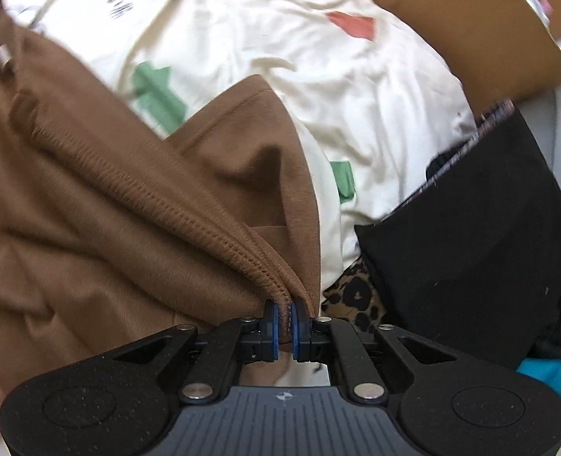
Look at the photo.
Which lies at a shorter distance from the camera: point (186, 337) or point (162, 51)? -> point (186, 337)
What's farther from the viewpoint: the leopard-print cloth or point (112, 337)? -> the leopard-print cloth
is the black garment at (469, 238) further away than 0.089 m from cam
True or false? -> true
